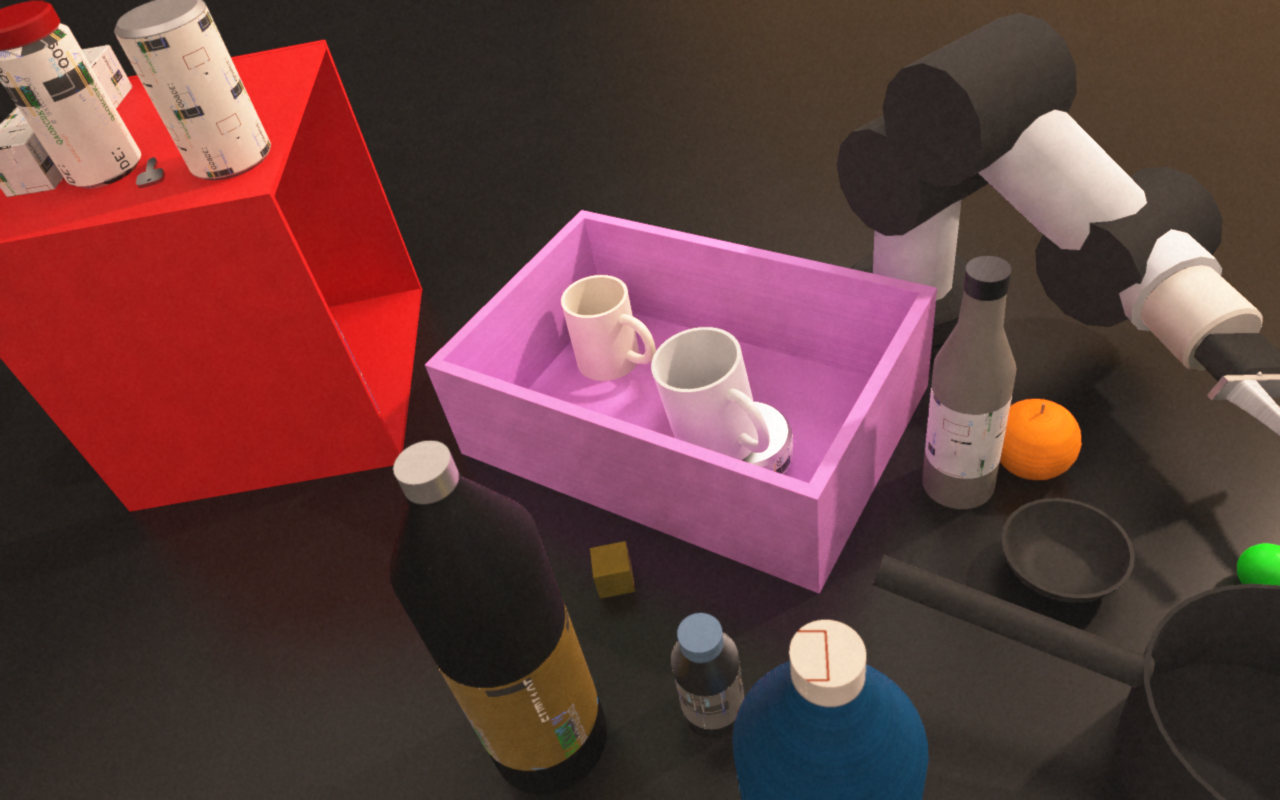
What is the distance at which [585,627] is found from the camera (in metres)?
0.760

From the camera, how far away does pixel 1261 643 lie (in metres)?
0.632

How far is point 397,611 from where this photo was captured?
0.798 meters

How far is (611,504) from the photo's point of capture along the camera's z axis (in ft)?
2.731

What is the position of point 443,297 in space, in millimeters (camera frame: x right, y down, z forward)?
(-236, -123, 1116)

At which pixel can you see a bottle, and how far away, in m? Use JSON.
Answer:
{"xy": [495, 623], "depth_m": 0.517}

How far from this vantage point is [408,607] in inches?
20.23

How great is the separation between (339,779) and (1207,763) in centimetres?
60.7

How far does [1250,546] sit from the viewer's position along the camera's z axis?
724 millimetres

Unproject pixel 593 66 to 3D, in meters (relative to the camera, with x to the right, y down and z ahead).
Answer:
(-0.076, -0.542, 1.510)

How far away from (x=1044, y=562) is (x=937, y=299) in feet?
0.987

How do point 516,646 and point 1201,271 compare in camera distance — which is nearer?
point 516,646

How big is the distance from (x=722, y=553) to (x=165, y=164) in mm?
568

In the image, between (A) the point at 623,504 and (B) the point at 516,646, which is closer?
(B) the point at 516,646

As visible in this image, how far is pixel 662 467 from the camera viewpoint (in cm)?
74.7

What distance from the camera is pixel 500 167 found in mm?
1319

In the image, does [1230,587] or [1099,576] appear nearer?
[1230,587]

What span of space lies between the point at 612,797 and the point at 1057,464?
0.440m
